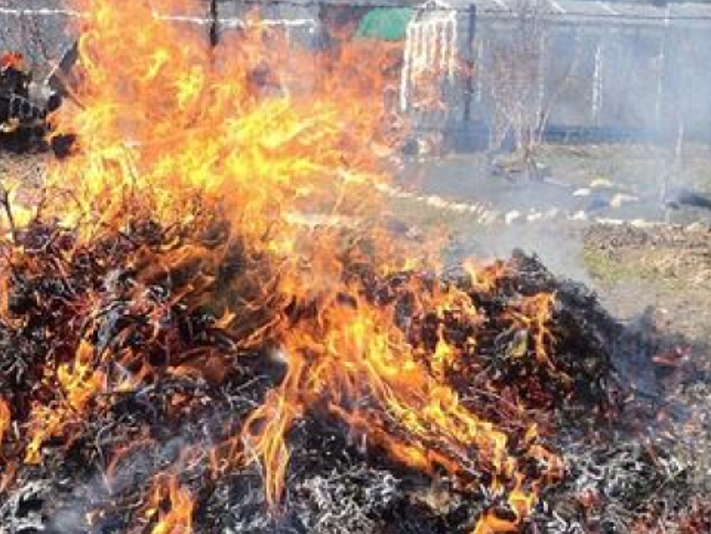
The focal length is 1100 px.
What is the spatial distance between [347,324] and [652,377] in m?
2.22

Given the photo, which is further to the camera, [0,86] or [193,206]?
[0,86]

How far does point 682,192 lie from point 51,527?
11076mm

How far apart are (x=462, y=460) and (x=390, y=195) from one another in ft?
29.9

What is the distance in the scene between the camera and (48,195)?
5.28m

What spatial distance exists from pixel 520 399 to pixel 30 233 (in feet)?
7.67

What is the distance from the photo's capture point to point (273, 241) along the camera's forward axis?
515cm

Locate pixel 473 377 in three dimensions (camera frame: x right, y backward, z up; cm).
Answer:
(53, -502, -50)

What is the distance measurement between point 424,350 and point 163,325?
124 cm

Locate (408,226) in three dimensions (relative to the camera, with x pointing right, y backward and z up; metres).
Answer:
(0.51, -10.78, 0.40)

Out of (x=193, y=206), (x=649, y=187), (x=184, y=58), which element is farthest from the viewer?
(x=649, y=187)

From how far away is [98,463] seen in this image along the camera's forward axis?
4.06m

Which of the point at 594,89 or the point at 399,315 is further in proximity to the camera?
the point at 594,89

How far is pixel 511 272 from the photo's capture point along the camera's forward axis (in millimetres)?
5839

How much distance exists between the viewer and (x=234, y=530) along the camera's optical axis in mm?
3877

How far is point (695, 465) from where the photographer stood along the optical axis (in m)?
5.17

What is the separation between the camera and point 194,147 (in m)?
5.31

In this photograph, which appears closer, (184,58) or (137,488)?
(137,488)

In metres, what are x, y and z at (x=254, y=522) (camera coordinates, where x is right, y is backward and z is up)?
(-0.36, -3.91, -0.90)

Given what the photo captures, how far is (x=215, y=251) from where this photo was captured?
15.8 feet

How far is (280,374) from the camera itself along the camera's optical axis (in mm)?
4596

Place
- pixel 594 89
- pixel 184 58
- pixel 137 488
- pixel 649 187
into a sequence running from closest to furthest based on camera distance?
1. pixel 137 488
2. pixel 184 58
3. pixel 649 187
4. pixel 594 89

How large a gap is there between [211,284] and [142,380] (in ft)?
1.88
